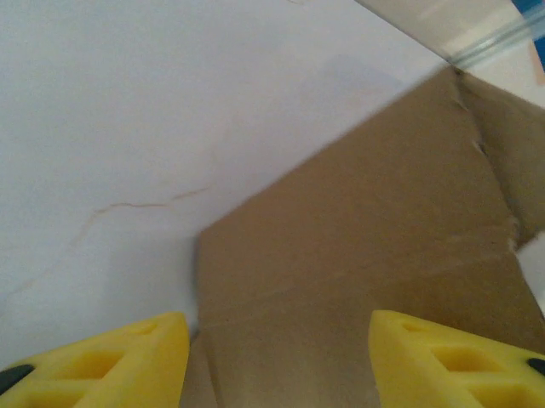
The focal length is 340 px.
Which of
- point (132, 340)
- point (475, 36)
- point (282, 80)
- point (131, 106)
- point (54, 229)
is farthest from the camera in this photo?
point (475, 36)

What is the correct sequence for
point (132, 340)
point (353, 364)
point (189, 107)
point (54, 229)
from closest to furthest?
point (132, 340) → point (353, 364) → point (54, 229) → point (189, 107)

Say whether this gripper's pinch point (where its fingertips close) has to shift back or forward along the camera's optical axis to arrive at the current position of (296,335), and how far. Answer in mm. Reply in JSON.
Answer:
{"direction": "forward", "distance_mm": 38}

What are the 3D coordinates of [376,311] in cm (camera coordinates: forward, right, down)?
(8.8, 2.7, 2.9)

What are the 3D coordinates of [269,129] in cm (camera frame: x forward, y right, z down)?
(28.5, -0.3, -6.3)

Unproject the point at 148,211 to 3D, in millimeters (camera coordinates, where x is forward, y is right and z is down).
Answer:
(199, -74, 5)

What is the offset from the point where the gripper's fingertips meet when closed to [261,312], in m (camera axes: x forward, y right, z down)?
(0.055, -0.007, 0.014)

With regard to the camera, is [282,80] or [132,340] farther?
[282,80]

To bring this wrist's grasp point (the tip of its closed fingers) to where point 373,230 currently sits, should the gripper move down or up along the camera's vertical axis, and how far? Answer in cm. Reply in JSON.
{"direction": "up", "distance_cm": 2.6}

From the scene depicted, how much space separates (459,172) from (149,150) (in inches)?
6.90

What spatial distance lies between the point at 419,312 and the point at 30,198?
0.177m

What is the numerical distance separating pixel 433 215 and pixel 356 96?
12.95 inches

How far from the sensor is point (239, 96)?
0.894 feet

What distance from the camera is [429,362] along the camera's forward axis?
6.3cm

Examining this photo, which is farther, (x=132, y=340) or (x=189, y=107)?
(x=189, y=107)

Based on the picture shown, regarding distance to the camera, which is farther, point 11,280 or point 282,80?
point 282,80

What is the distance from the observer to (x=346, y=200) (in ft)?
0.403

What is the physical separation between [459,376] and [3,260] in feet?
0.588

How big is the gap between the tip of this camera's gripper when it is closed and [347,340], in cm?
3.4

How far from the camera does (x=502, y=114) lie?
9.1 centimetres

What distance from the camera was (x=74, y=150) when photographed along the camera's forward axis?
18.1 cm

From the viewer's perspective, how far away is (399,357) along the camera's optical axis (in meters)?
0.073

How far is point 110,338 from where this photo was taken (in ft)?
0.245

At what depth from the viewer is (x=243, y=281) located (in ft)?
0.529

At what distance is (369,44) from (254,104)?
268 mm

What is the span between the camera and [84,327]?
0.163 meters

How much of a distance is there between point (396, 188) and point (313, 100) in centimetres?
24.9
